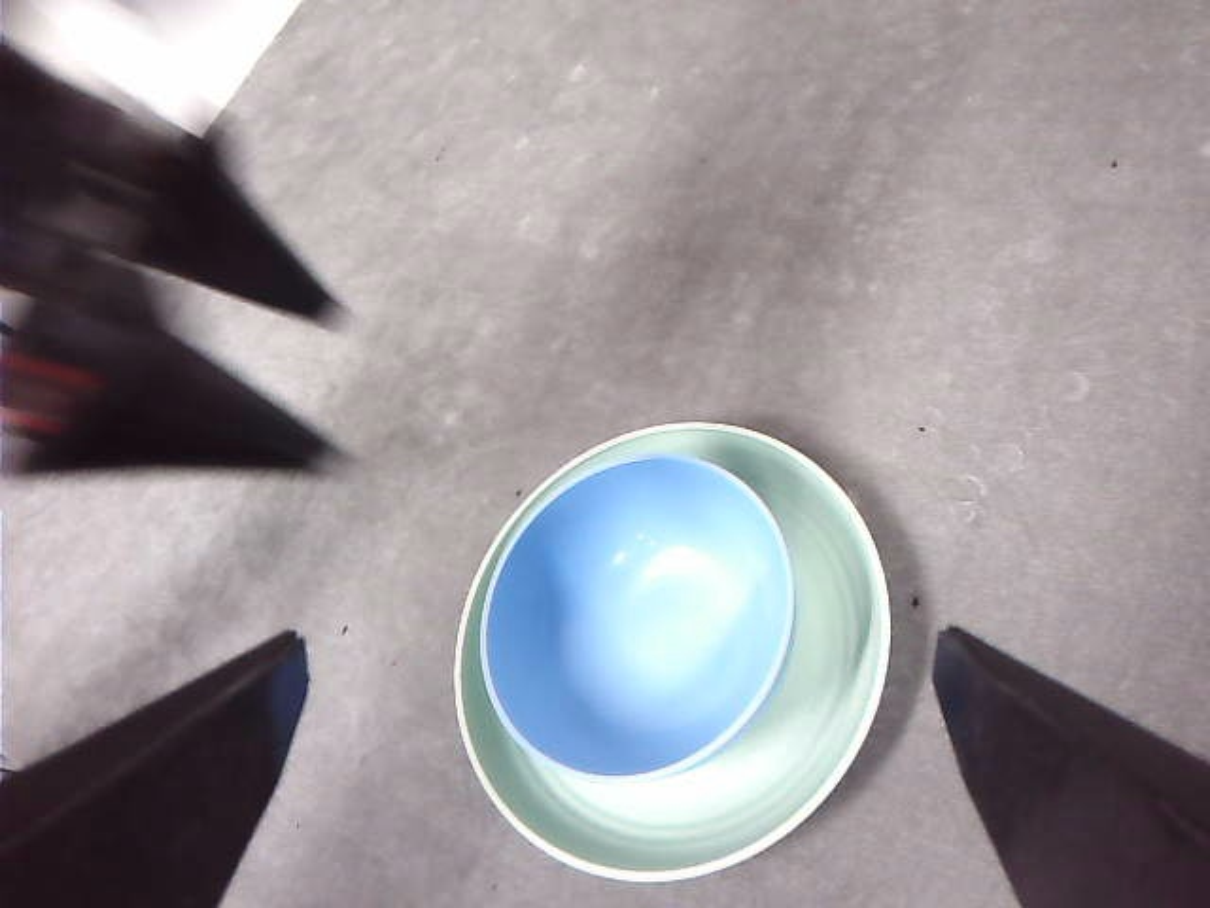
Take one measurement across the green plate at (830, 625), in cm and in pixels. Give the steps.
Real span ≈ 19.2 cm
Opposite edges: (456, 651), (889, 651)
Span in pixels = 889 − 456 = 433 px
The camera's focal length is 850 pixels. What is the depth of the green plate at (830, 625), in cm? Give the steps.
Distance = focal length × real span ÷ span in pixels = 850 × 19.2 ÷ 433 = 37.7 cm
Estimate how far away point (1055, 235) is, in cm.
40.8
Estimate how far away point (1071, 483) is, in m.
0.351
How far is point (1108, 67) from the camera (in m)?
0.440
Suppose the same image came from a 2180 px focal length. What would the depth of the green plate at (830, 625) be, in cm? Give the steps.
Distance = focal length × real span ÷ span in pixels = 2180 × 19.2 ÷ 433 = 96.7 cm
